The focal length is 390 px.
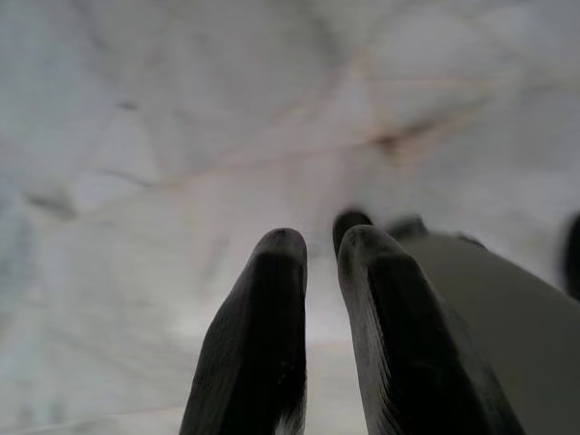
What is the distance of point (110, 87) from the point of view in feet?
2.572

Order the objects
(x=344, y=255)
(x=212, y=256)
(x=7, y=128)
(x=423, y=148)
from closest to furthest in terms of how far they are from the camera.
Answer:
(x=344, y=255) → (x=423, y=148) → (x=212, y=256) → (x=7, y=128)

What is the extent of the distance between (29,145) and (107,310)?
1.262 ft

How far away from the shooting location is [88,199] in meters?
0.788

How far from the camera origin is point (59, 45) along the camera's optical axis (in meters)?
0.804

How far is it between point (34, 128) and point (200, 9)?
1.402 feet

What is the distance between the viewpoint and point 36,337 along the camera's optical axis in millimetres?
821

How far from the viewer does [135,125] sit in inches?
30.41

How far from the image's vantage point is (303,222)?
0.666 metres

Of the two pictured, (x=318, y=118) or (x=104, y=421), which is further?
(x=104, y=421)

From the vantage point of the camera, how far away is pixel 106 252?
781 millimetres

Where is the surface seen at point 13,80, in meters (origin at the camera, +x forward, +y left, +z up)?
(0.825, 0.586, 0.291)

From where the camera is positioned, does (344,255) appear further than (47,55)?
No

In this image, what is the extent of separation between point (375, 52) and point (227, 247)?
0.420m

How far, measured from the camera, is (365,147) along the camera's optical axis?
633mm

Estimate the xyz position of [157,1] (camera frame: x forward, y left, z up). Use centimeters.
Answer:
(76.8, 26.3, 43.0)

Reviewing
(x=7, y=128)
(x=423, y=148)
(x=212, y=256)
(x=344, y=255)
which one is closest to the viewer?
(x=344, y=255)

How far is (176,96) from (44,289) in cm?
48.4

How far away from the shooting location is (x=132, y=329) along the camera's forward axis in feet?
2.557

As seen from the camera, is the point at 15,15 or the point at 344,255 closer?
the point at 344,255

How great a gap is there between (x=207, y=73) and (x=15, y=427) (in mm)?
849

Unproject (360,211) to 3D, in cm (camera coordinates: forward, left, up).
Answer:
(64.1, -11.5, 1.0)

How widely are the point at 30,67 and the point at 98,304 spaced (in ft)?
1.702
